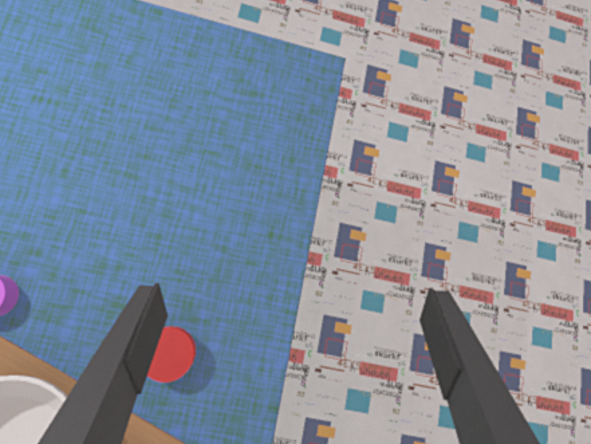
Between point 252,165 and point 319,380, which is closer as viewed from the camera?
point 252,165

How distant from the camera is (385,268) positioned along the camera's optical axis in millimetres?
1341

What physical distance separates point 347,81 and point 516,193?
75.7 centimetres

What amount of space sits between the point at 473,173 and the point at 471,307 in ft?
1.61

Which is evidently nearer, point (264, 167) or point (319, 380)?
point (264, 167)

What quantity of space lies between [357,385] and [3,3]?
4.022ft

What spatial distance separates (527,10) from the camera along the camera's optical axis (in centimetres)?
168.0

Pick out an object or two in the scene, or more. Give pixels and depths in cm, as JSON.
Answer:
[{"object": "cylinder", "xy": [172, 354], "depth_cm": 32.0}]

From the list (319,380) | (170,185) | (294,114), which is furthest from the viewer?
(319,380)

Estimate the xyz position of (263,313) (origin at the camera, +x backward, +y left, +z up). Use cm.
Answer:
(-35.9, 3.0, -8.3)

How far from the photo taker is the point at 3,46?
372 millimetres

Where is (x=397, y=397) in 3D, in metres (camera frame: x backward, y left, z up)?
(-1.258, -0.324, -0.561)

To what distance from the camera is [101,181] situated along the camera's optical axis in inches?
14.18

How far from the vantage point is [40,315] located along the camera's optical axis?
0.33 metres

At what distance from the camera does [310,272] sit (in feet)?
4.25

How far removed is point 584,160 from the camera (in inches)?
61.72

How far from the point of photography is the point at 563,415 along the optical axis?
133.6cm

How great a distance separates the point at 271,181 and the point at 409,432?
1.17 m
